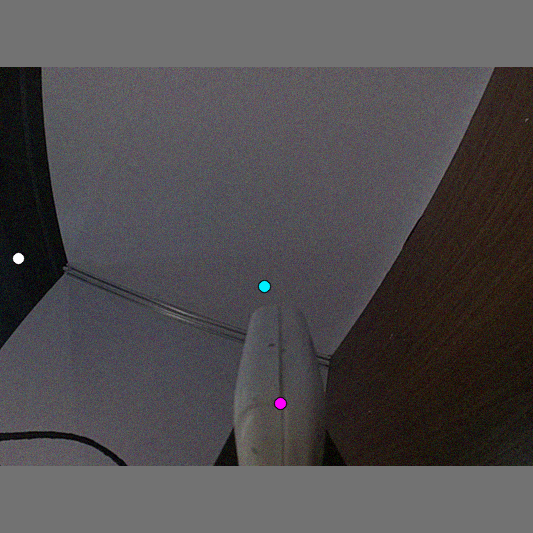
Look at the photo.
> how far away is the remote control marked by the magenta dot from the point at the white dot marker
132.9 inches
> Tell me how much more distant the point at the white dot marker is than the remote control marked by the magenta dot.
94.5 inches
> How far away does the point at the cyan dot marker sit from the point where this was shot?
32.5 inches
